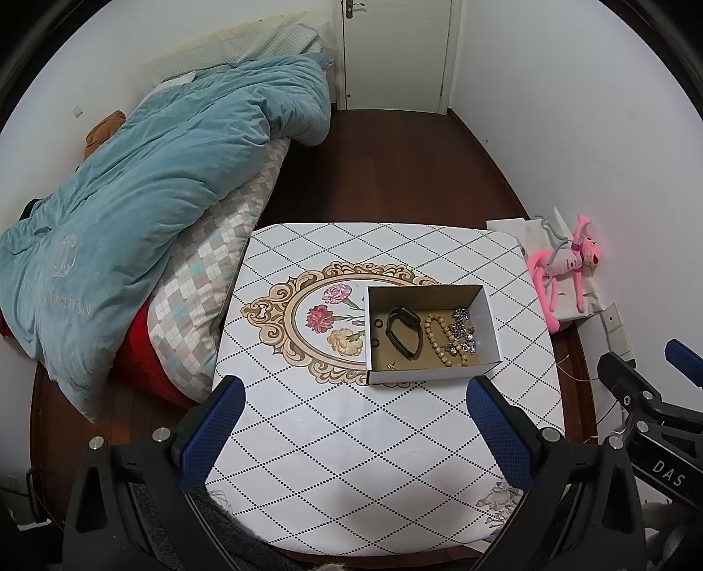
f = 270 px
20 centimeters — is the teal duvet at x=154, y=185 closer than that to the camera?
Nope.
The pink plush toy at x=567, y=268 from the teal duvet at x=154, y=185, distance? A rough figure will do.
Approximately 114 centimeters.
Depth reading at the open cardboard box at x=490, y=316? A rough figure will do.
Looks like 34 centimeters.
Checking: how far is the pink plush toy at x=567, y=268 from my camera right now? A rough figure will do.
That's 70 centimeters.
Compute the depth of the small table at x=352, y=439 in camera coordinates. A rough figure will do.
Looks like 33 centimeters.
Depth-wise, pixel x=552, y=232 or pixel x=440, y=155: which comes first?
Looks like pixel x=552, y=232.
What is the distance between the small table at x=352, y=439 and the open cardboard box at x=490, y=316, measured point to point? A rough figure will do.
approx 25 centimeters
